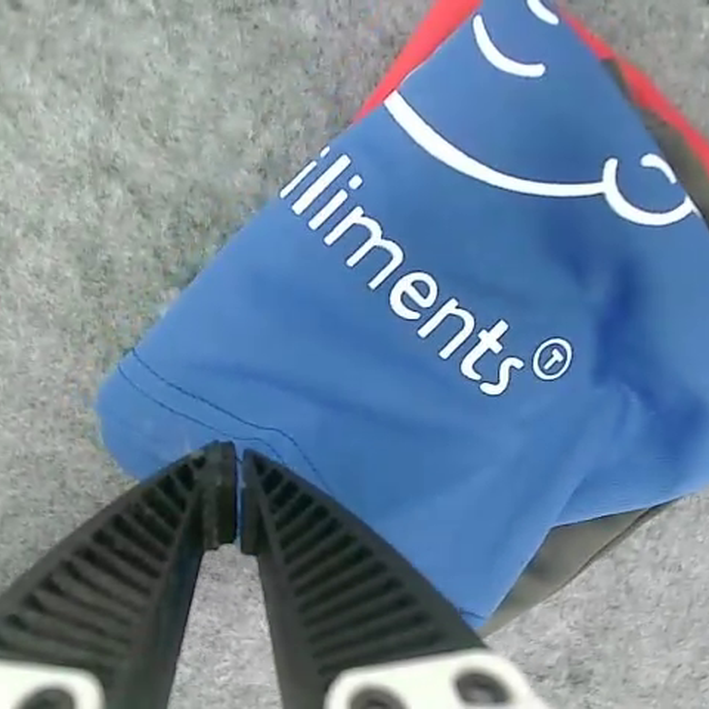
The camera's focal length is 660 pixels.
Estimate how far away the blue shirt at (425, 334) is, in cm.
19.9
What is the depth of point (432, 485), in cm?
19.9
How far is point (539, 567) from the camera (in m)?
0.218
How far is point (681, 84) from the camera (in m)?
0.244
